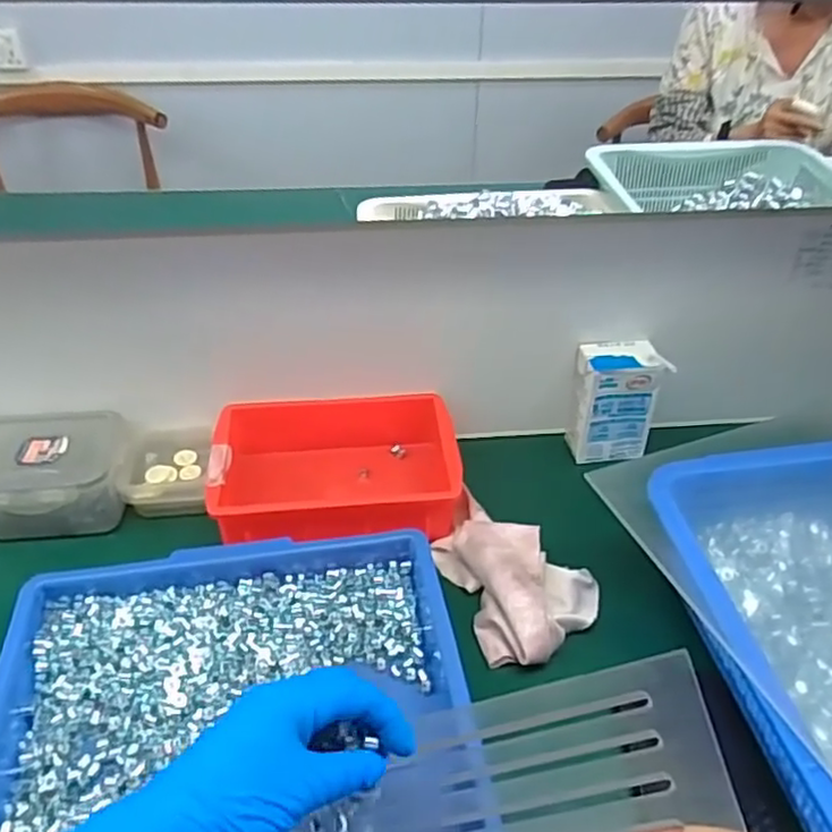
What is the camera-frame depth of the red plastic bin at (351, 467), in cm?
62.9
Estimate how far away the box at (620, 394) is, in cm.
66.1
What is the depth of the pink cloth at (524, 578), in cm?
55.1
